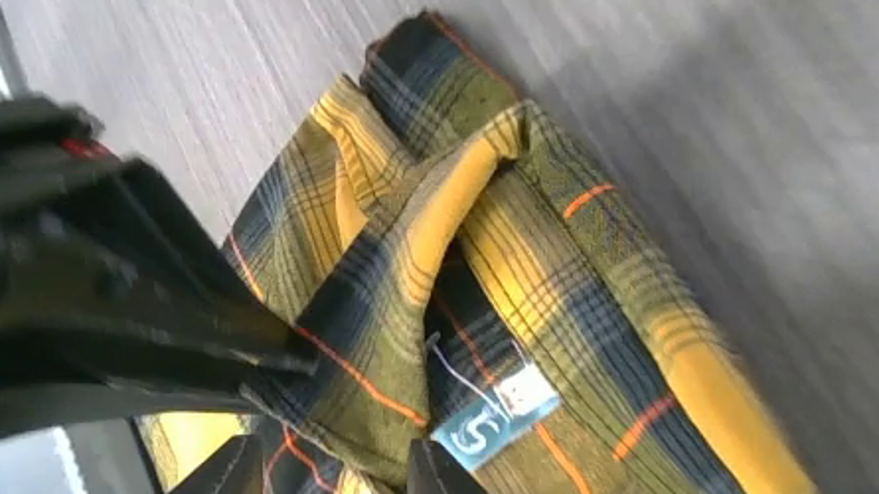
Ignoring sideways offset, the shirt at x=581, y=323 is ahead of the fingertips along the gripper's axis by 0.049 metres.
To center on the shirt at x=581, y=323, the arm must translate right.
